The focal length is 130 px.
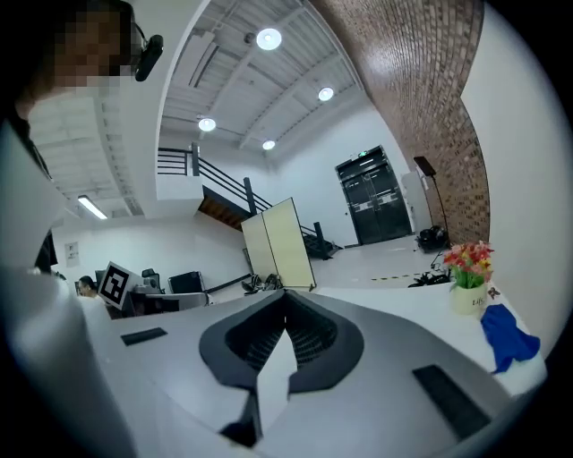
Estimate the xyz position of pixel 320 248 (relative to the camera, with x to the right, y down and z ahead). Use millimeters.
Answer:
(1120, 768, 4407)

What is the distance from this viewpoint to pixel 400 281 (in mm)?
1566

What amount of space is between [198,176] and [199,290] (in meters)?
2.960

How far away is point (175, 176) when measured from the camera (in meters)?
2.432

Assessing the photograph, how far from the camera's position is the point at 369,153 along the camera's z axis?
403.0 centimetres

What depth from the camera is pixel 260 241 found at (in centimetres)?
316.6

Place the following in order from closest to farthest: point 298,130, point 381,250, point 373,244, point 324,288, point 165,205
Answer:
1. point 324,288
2. point 165,205
3. point 381,250
4. point 373,244
5. point 298,130

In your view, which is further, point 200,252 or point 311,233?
point 311,233

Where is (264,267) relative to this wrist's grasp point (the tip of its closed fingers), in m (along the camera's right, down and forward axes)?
(-0.542, 0.997, 3.096)

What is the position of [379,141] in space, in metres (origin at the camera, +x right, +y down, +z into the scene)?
(3.261, -2.961, 3.736)

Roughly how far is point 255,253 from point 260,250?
0.253m

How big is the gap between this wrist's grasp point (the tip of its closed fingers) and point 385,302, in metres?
0.547

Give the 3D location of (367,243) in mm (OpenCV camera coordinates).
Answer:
(3009, 685, 4547)

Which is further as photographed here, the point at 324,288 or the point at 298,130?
the point at 298,130

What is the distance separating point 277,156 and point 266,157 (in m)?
0.678

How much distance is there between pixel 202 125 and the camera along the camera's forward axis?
10.811 ft

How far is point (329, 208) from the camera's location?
531.4 centimetres

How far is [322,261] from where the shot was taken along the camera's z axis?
13.953 ft

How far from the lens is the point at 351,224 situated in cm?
486.2

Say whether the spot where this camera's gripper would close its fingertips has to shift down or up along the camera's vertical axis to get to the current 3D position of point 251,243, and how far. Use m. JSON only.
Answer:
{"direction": "down", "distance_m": 0.424}

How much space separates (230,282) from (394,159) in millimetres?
6910

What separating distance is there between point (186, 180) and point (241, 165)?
126.20 inches

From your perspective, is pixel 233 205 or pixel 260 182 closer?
pixel 233 205

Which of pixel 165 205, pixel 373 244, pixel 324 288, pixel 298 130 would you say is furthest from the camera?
pixel 298 130

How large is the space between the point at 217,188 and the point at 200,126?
216.7 centimetres

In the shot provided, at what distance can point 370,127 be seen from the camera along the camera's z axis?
3.804 metres

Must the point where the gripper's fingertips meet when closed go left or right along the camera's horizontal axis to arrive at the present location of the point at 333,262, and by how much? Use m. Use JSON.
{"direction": "right", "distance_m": 1.387}
